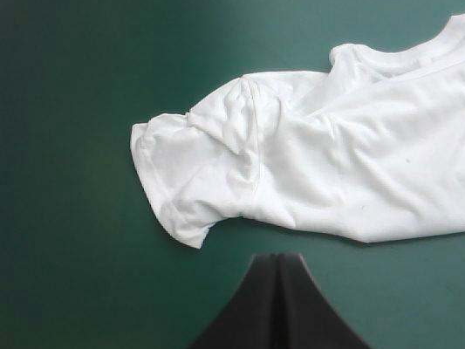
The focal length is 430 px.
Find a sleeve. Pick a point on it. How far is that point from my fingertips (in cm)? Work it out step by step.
Where the fingertips would meet: at (281, 283), depth ≈ 12.0 cm
Sleeve: at (196, 159), depth ≈ 48.2 cm
Ahead = object depth - fingertip depth = 48.2 - 12.0 = 36.2 cm
Right of the fingertips ≈ -9.0 cm
Down from the fingertips ≈ -4.4 cm
Total distance = √(ahead² + right² + down²) = √(36.2² + (-9.0)² + (-4.4)²) = 37.6 cm
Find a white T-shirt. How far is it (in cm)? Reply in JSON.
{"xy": [429, 139], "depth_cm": 47.1}
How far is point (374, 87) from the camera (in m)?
0.50
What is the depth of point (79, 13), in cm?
59.9
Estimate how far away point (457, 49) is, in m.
0.52
